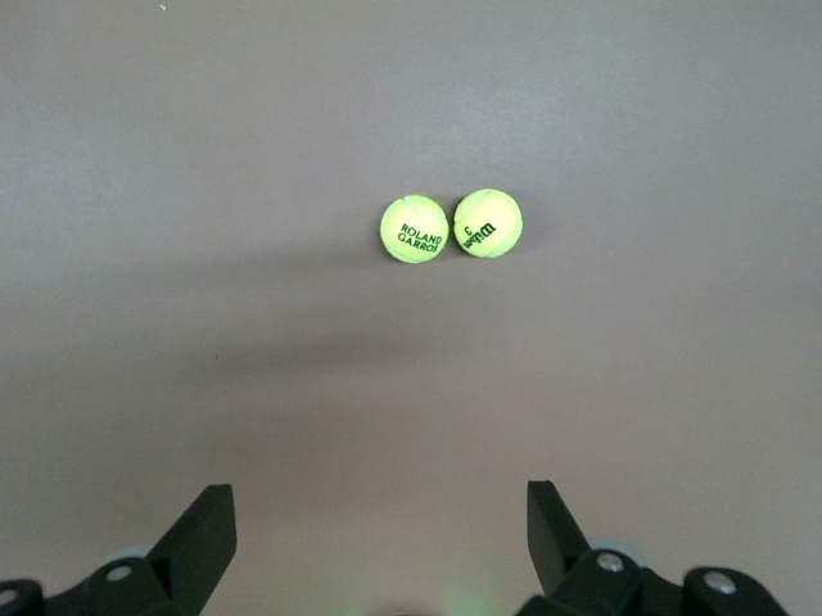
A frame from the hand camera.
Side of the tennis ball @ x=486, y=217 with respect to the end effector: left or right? Relative to the end effector, the tennis ball @ x=486, y=217 falls on the right.
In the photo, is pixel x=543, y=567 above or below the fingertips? In the photo, pixel x=543, y=567 is below the fingertips.
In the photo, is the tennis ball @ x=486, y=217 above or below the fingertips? The tennis ball @ x=486, y=217 appears above the fingertips in the photo.
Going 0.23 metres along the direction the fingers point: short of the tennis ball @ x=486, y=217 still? Yep.
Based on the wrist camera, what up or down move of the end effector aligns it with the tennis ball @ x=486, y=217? The vertical component of the tennis ball @ x=486, y=217's offset from the gripper axis, in the wrist image, is 0.111 metres up.
